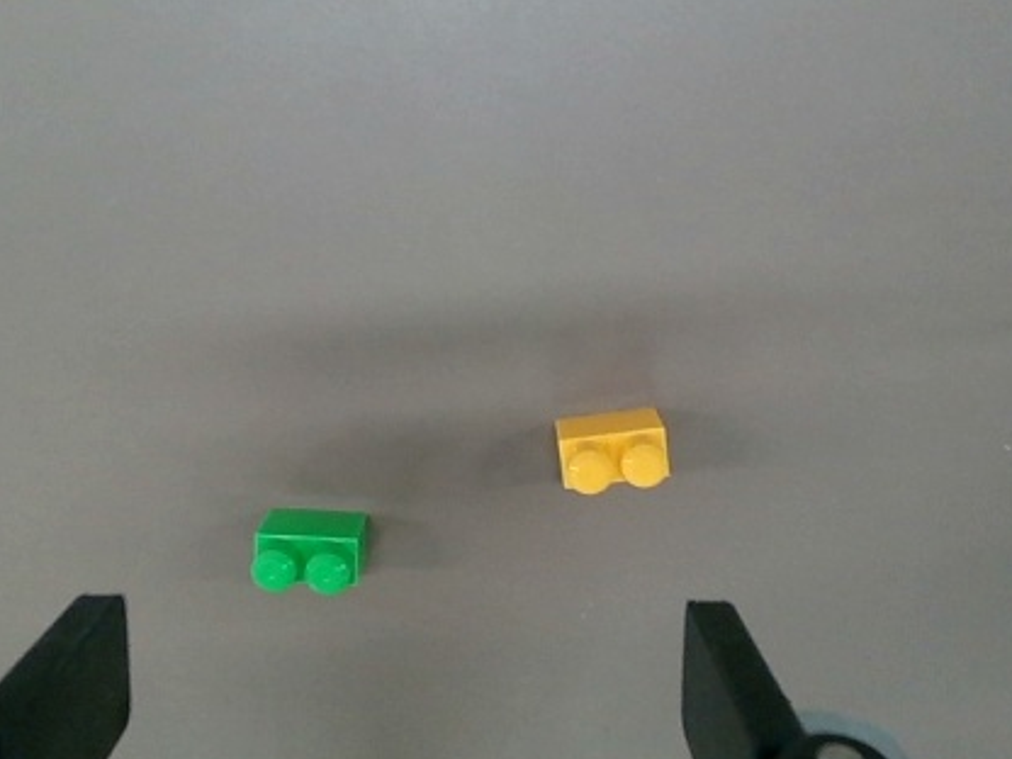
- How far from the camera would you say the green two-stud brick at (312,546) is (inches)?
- 22 in
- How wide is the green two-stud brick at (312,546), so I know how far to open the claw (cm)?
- 6 cm
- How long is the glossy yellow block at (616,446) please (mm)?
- 61 mm
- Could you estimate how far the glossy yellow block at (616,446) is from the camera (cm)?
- 55 cm
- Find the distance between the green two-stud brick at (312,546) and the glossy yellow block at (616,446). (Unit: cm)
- 19 cm
